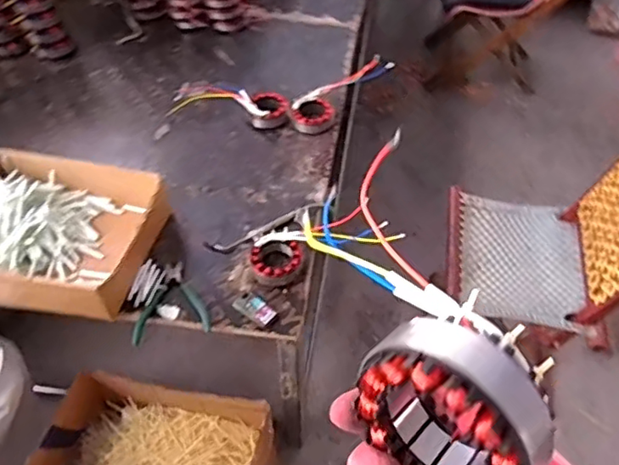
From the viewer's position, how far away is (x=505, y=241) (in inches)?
47.97

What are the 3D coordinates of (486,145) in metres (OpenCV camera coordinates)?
(0.621, -0.307, 1.935)

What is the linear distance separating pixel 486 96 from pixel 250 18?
103.8 centimetres

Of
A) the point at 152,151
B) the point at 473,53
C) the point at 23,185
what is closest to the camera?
the point at 23,185

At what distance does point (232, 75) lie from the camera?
1345 mm

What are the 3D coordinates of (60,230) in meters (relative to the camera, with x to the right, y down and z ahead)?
(-0.407, -0.008, 0.992)

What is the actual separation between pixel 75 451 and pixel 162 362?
343mm

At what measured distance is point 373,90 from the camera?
80.34 inches

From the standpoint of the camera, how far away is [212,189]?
3.551ft

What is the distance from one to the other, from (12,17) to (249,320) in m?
0.896

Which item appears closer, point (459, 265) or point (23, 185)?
point (23, 185)

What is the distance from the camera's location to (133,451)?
3.802 ft

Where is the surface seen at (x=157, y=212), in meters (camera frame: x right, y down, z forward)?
(-0.262, -0.039, 1.033)

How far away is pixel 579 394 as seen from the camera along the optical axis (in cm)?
136.7

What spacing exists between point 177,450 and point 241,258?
16.71 inches

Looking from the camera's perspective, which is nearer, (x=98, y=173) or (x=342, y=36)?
(x=98, y=173)

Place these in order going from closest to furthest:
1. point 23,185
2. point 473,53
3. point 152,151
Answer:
point 23,185
point 152,151
point 473,53

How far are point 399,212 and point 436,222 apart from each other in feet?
0.376

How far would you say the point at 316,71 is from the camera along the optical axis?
134.9 centimetres

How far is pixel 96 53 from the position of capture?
136.8 centimetres

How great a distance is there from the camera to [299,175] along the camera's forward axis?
110.5cm

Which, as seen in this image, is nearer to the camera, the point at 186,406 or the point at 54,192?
the point at 54,192

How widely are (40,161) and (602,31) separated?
85.70 inches
